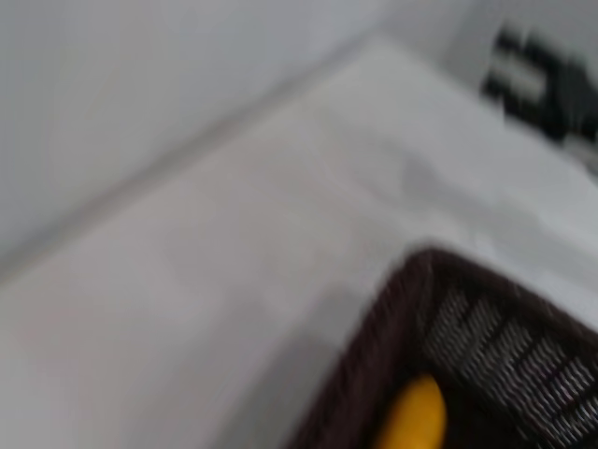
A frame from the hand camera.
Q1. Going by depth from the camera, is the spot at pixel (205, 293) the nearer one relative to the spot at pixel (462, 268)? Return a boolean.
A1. False

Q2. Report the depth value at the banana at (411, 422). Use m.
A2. The distance from the camera to the banana at (411, 422) is 0.417m.

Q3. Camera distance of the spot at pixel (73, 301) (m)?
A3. The spot at pixel (73, 301) lies at roughly 0.450m from the camera.

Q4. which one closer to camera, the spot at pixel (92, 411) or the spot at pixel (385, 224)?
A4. When the spot at pixel (92, 411) and the spot at pixel (385, 224) are compared by distance to the camera, the closer is the spot at pixel (92, 411).

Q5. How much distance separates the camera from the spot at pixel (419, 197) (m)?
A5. From the viewpoint of this photo, the spot at pixel (419, 197) is 0.640m away.

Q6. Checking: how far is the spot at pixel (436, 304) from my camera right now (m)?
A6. The depth of the spot at pixel (436, 304) is 0.448m.

